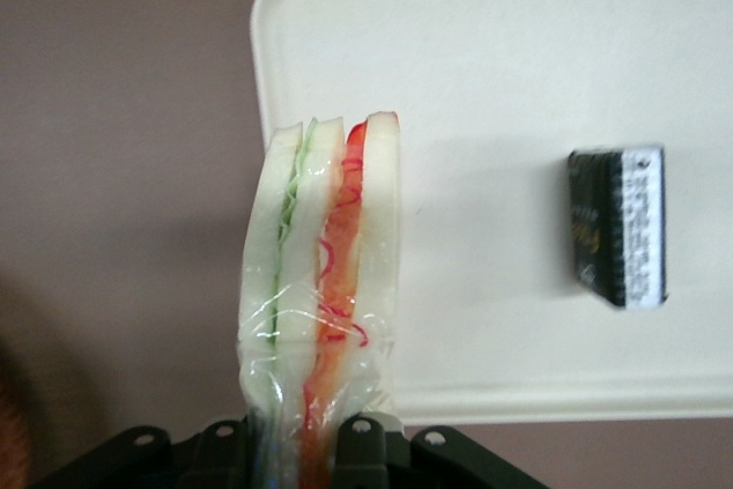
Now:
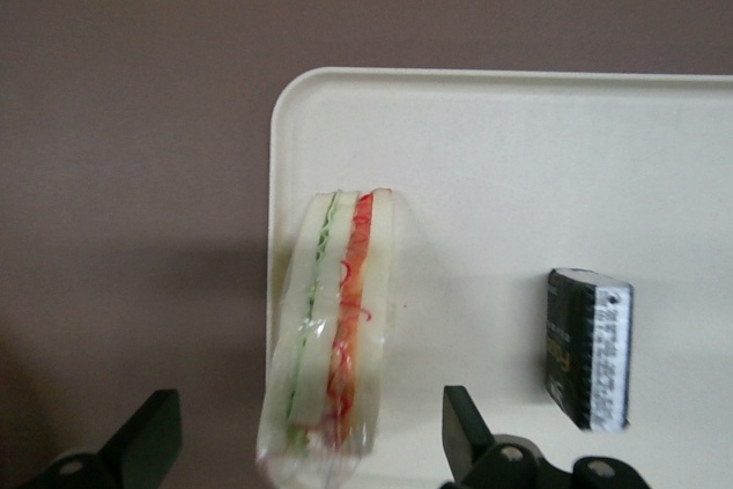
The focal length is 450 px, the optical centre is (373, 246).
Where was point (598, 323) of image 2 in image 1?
[627, 193]
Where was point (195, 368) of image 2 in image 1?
[215, 303]
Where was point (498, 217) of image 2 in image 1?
[508, 102]
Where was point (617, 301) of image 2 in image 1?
[647, 165]
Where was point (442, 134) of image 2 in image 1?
[437, 17]
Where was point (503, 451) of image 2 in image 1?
on the gripper
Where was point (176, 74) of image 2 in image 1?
out of view
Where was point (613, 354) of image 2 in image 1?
[646, 224]
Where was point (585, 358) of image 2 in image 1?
[615, 235]
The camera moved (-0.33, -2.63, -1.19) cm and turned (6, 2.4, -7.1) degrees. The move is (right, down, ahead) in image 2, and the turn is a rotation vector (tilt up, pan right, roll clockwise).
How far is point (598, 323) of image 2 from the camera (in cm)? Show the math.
Same point in image 1: (627, 193)
Lens distortion: small
Without the rotation = (627, 193) rotated by (-6, -2.4, 7.1) degrees = (604, 271)
Shift in y = 271 − 323 = -52 px
Pixels from centre = 271 − 246 = 25 px
Depth = (focal length × move down − pixels from centre × move ahead) / shift = (450 × (-2.63) − 25 × (-1.19)) / (-52) = (-1183.5 − (-29.75)) / (-52) = -1153.75 / (-52) = 22.2 cm
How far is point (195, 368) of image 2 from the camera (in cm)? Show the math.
Same point in image 1: (215, 303)
Lens distortion: small
Without the rotation = (215, 303) rotated by (-6, -2.4, 7.1) degrees = (182, 331)
Shift in y = 331 − 368 = -37 px
Pixels from centre = 331 − 246 = 85 px
Depth = (focal length × move down − pixels from centre × move ahead) / shift = (450 × (-2.63) − 85 × (-1.19)) / (-37) = (-1183.5 − (-101.15)) / (-37) = -1082.35 / (-37) = 29.3 cm
